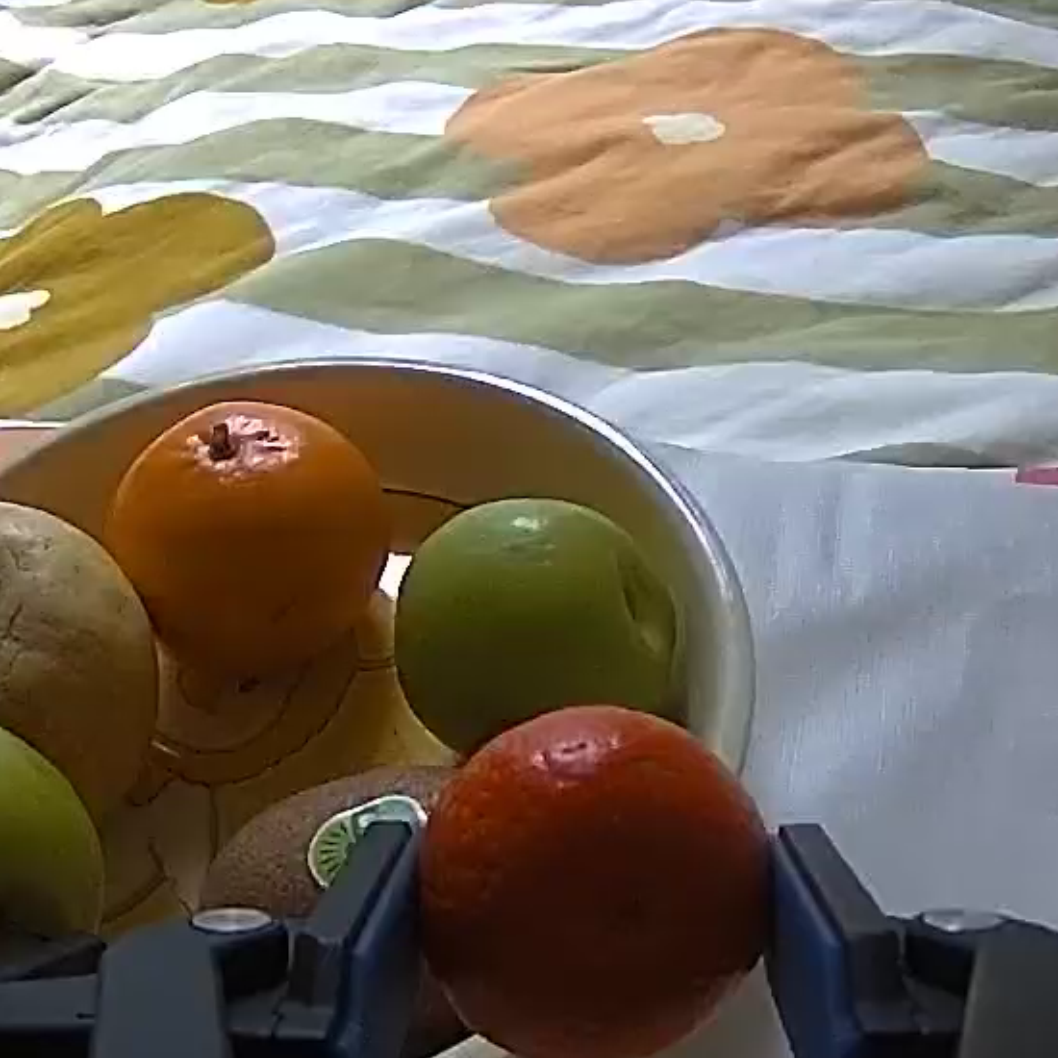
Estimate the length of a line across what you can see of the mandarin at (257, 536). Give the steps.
True size ≈ 5.6 cm
Endpoints: (189, 418), (322, 649)
Apparent size = √((322 - 189)² + (649 - 418)²) = 267 px
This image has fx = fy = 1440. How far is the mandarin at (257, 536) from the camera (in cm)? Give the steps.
Distance from the camera = focal length × true size / apparent size = 1440 × 5.6 / 267 = 30.2 cm
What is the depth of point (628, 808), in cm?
12.7
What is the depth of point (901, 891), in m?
0.261
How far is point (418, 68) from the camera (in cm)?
93.9
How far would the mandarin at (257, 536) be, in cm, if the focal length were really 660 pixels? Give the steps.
Distance from the camera = focal length × true size / apparent size = 660 × 5.6 / 267 = 13.8 cm
